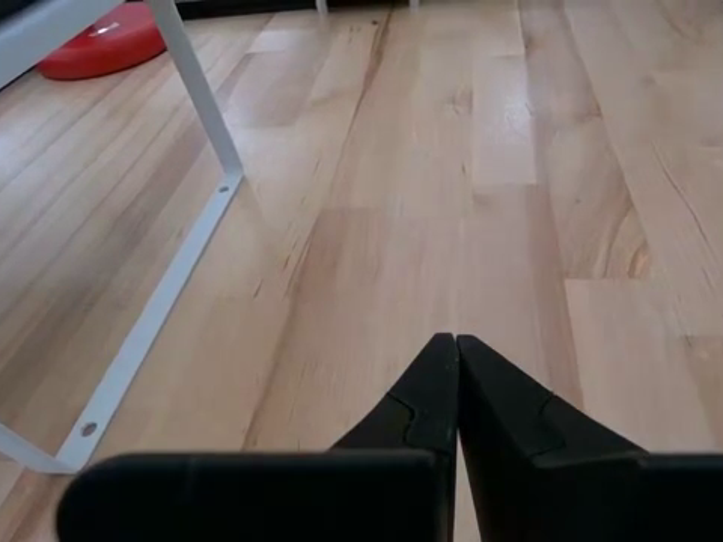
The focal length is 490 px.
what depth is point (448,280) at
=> 24.9cm.
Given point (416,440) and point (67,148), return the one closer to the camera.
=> Point (416,440).
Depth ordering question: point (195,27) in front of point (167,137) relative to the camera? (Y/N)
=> N.
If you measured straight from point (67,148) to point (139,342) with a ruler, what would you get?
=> 25.7cm.
